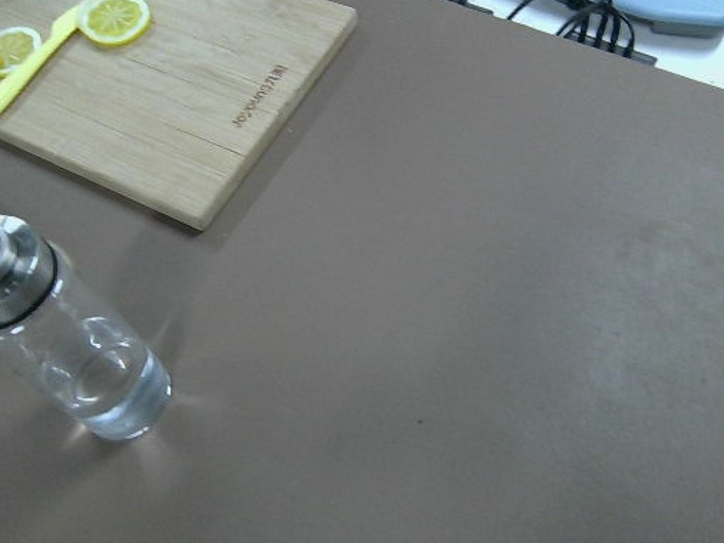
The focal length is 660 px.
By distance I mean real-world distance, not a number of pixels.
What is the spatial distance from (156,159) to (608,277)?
0.339 m

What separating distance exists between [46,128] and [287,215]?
0.706 ft

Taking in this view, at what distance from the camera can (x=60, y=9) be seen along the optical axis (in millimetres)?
605

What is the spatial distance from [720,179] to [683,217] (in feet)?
0.144

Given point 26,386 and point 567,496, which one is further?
point 26,386

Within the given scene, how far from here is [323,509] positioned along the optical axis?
1.260ft

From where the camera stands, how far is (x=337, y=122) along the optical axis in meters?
0.531

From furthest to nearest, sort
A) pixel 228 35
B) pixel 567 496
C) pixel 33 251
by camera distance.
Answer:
pixel 228 35 > pixel 567 496 > pixel 33 251

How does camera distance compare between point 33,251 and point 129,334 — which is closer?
point 33,251

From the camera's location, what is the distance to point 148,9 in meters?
0.591

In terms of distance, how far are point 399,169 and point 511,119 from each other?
9.7cm

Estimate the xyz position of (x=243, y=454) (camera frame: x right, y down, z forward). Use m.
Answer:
(-0.073, 0.113, 0.405)

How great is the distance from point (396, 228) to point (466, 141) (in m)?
0.094

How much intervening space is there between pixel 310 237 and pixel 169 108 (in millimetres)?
165

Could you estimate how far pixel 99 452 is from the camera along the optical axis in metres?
0.413

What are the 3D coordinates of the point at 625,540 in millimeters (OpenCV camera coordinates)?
(145, 149, 363)

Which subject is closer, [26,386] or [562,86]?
[26,386]

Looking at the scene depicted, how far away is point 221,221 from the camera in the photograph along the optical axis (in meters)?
0.493

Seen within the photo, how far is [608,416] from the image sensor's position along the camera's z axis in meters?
0.398

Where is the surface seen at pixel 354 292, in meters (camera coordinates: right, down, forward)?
(-0.005, 0.015, 0.454)

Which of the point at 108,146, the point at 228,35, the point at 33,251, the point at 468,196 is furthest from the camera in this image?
the point at 228,35

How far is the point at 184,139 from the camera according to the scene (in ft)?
1.686

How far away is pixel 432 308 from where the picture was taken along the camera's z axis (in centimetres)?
44.3
